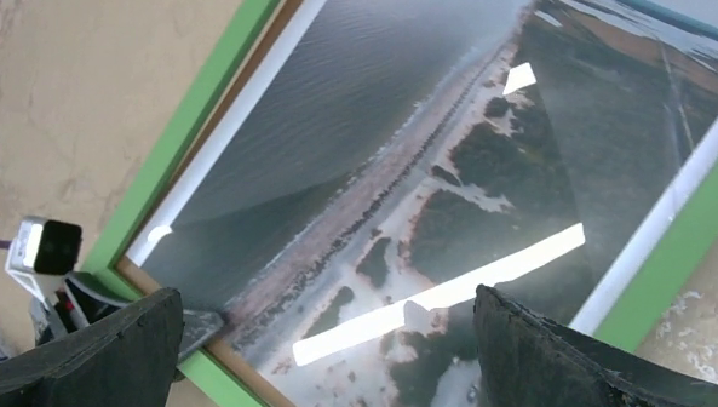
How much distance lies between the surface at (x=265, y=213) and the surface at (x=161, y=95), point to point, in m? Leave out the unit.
0.200

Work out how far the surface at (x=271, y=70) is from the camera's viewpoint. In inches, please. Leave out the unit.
15.9

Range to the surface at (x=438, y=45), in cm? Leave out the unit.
36.6

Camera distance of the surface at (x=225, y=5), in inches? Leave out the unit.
18.6

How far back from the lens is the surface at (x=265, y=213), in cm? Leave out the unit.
38.4

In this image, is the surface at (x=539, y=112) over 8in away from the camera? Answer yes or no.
Yes.

